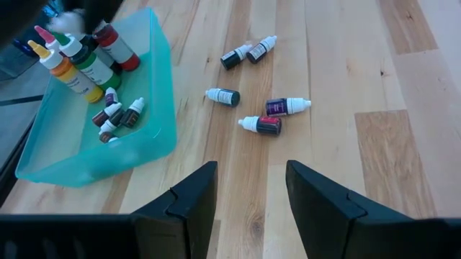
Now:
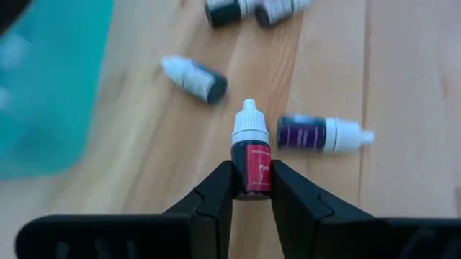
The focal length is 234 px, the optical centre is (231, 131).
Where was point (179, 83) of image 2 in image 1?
[216, 100]
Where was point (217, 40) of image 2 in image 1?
[230, 75]
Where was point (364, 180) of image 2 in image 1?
[312, 121]
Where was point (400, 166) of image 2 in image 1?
[328, 111]
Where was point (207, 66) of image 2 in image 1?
[228, 89]
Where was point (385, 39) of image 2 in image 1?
[317, 52]
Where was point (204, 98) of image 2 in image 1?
[230, 103]
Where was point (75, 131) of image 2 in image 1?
[172, 133]
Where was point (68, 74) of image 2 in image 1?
[160, 110]
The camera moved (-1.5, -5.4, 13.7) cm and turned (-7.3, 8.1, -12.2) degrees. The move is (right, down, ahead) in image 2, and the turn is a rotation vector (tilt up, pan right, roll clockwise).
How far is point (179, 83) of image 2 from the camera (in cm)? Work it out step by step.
Same point in image 1: (216, 100)
Lens distortion: small
With the camera's turn undone = (216, 100) rotated by (7.3, -8.1, 12.2) degrees = (192, 62)
Disparity in y = 62 - 83 = -21 px
Pixels from centre = 62 - 131 = -69 px
Depth = (focal length · move down - pixels from centre · move ahead) / disparity = (234 · (-5.4) - (-69) · 13.7) / (-21) = (-1263.6 - (-945.3)) / (-21) = -318.3 / (-21) = 15.2 cm
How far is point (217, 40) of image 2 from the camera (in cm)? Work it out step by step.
Same point in image 1: (230, 75)
Lens distortion: small
With the camera's turn undone = (230, 75) rotated by (7.3, -8.1, 12.2) degrees = (212, 39)
Disparity in x = 212 - 217 = -5 px, too small to triangulate
Depth by eye ≈ 17.6 cm
